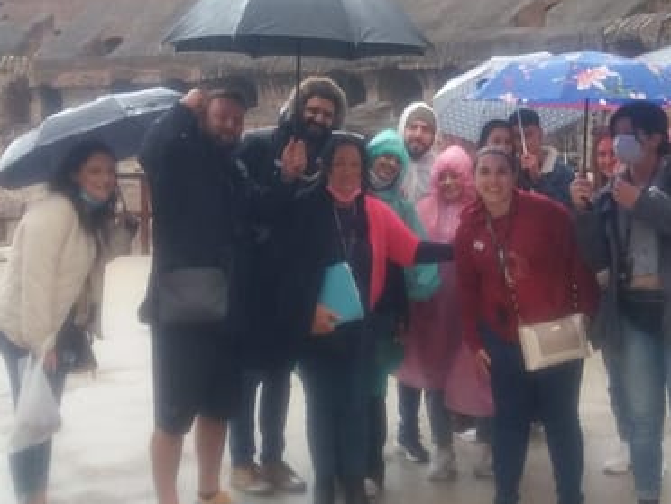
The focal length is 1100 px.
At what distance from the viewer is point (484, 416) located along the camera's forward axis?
4.96 m

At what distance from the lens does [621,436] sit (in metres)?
5.37

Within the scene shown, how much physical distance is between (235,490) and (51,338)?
1.29 m

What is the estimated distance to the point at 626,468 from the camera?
5.26 metres

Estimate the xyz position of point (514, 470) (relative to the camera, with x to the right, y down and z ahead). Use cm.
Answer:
(70, 85, 438)

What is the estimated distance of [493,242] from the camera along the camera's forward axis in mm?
4255

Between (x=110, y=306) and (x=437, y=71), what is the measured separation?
16.7 m

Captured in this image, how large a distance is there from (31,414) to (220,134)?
4.04 feet

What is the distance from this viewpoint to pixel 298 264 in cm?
439

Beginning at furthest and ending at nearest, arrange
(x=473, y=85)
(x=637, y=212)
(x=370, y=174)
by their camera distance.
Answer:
(x=473, y=85) → (x=370, y=174) → (x=637, y=212)

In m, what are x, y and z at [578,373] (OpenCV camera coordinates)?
(0.94, 0.46, 4.29)

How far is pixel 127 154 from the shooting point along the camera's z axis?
5.37m

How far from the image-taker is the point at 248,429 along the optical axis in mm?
5072

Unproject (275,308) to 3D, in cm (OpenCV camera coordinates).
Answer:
(-24, 22, 445)

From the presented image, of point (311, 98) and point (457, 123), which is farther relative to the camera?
point (457, 123)

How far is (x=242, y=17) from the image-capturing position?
14.9 ft

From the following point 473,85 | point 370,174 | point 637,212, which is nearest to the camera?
point 637,212

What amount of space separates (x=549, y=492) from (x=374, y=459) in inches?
31.4

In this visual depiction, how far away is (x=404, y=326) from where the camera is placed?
4.92m

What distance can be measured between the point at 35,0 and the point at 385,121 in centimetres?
2150

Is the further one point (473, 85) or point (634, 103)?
point (473, 85)

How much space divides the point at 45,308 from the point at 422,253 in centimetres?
154

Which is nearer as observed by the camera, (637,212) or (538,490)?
(637,212)
